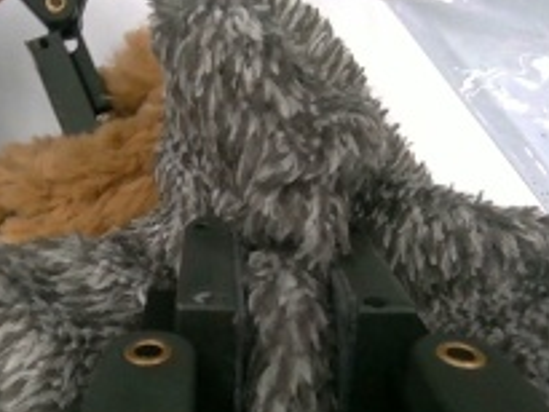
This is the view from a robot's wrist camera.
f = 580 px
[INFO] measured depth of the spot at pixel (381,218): 3.8 inches
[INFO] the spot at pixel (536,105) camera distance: 11.5 inches
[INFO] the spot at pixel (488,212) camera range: 3.8 inches
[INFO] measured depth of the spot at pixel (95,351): 3.4 inches
